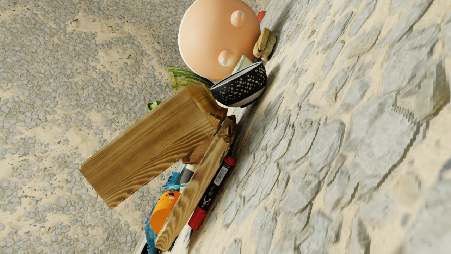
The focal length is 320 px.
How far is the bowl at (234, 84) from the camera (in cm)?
66.7
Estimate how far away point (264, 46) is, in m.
0.854
